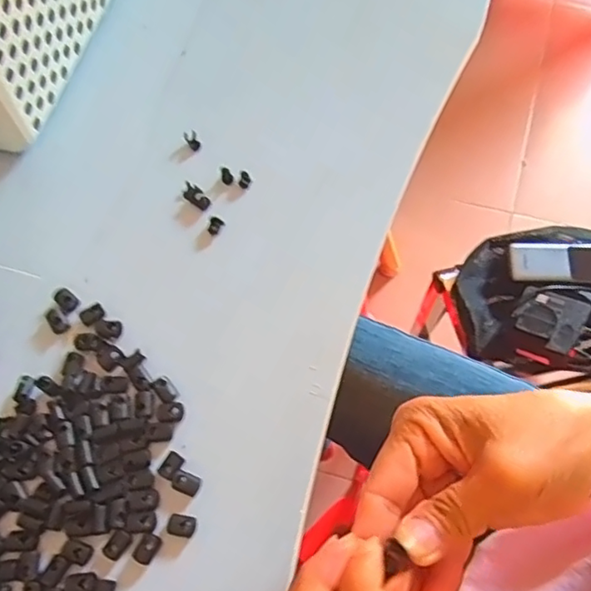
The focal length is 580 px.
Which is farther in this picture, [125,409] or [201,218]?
[201,218]

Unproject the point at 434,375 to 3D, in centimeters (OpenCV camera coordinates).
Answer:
(10.6, 6.2, 44.1)

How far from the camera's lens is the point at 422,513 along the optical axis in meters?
0.24

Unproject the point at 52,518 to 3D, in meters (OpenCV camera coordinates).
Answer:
(-0.130, 0.120, 0.303)

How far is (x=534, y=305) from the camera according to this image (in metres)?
0.69

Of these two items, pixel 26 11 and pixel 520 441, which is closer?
pixel 520 441

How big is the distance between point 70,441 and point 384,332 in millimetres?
253

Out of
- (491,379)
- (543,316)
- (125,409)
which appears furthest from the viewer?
(543,316)

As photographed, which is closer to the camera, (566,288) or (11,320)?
(11,320)

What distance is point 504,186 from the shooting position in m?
1.16

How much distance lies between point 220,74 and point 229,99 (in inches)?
0.93

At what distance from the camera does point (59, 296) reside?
1.189 ft

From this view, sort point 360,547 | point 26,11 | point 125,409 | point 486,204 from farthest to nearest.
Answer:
1. point 486,204
2. point 26,11
3. point 125,409
4. point 360,547

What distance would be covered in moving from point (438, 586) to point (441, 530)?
1.09 inches

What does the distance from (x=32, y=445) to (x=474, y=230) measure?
38.52 inches

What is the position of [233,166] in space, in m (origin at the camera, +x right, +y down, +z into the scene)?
(-0.063, -0.128, 0.605)

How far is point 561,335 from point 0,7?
2.026ft

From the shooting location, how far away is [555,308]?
0.69 metres

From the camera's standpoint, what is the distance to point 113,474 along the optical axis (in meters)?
0.31

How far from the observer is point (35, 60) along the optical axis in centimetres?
38.7

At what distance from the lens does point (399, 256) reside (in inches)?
43.31

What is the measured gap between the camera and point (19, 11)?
360 millimetres

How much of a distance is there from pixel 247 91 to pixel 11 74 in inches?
10.21
